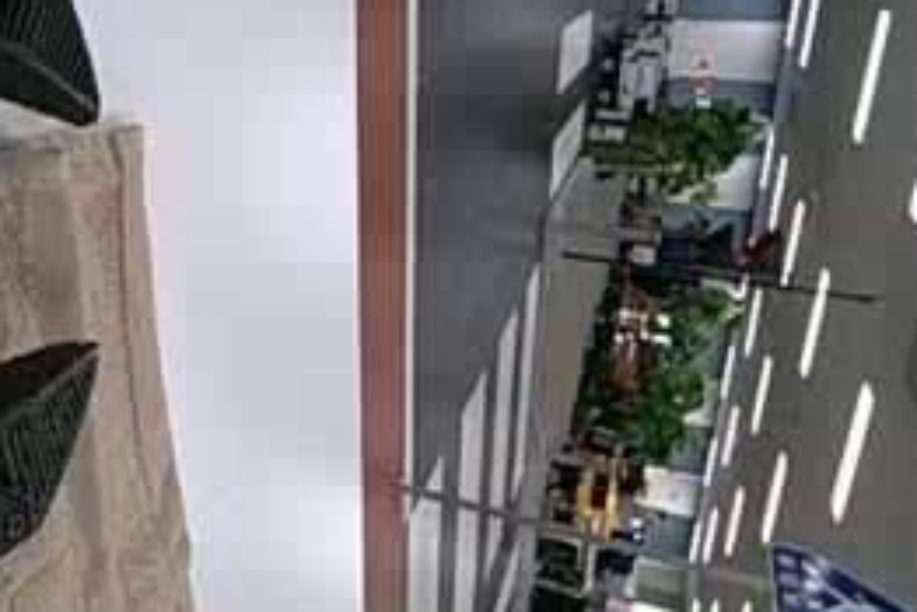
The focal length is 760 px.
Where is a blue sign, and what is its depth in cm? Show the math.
Position in the image: (834, 606)
Edge pixels: (775, 599), (897, 599)
Apparent size = 897 - 775 = 122 px
Actual size: about 41.8 cm
Depth = focal length * actual size / apparent size = 760 * 41.8 / 122 = 260.4 cm
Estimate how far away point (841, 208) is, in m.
7.779
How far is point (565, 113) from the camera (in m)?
6.787
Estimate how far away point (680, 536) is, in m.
16.273
